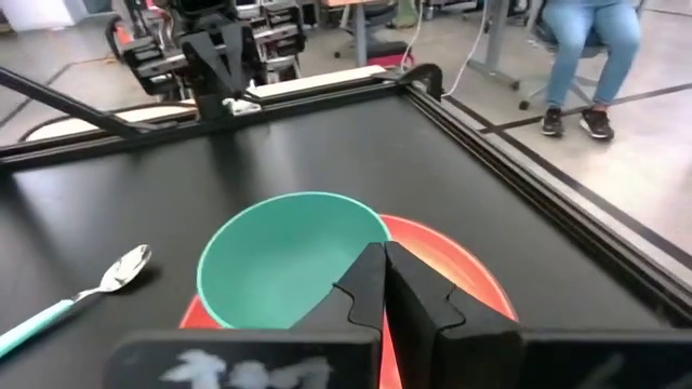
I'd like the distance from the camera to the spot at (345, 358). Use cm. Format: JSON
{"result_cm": 3.4}

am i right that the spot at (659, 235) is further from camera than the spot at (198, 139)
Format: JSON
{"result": true}

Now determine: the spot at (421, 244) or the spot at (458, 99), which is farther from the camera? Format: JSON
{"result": "spot at (458, 99)"}

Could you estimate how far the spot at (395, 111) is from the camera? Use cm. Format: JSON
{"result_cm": 63.6}

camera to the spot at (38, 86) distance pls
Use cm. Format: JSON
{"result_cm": 52.4}

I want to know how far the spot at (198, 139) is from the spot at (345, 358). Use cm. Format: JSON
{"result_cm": 63.3}

